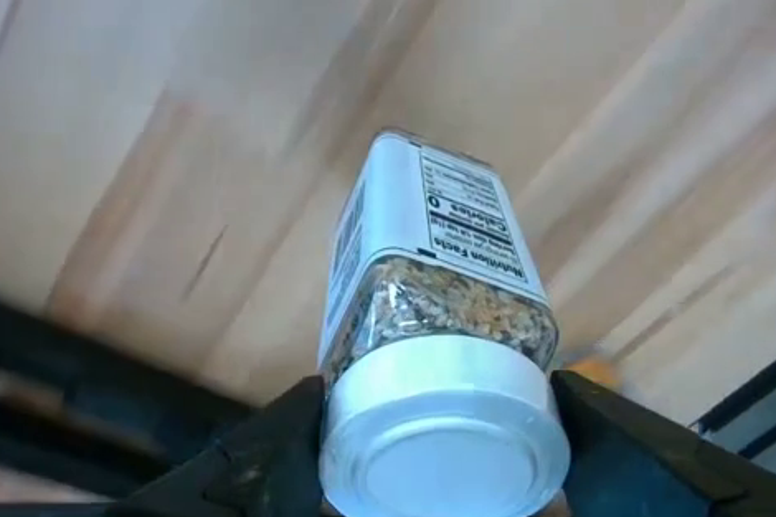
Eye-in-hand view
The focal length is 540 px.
Prompt: How far away is the white-capped jar at pixel 444,445 from the hand's fingertips, in millimeters?
Response: 33

